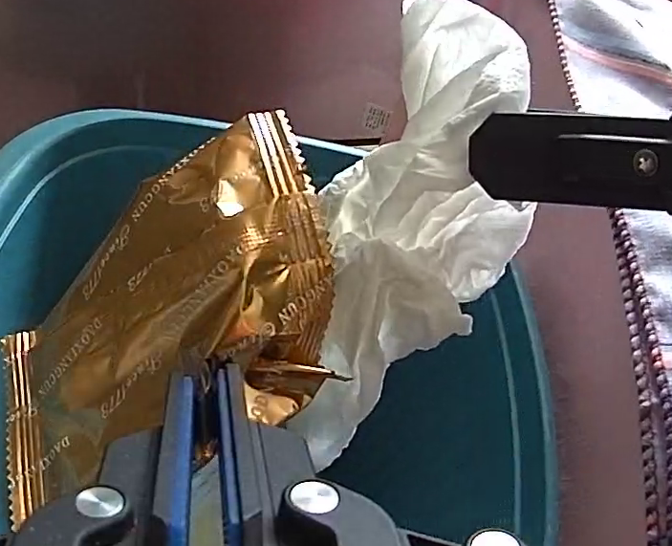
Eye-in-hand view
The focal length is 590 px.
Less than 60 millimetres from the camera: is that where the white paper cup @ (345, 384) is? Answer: This image doesn't seem to have a white paper cup in it.
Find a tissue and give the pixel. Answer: (435, 210)
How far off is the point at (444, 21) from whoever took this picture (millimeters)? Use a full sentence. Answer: The scene depth at the point at (444, 21) is 142 millimetres.
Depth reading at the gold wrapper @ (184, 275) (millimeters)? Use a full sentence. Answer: Seen from the camera, the gold wrapper @ (184, 275) lies at a depth of 135 millimetres.
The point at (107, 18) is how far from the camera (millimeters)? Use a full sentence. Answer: The distance from the camera to the point at (107, 18) is 401 millimetres.
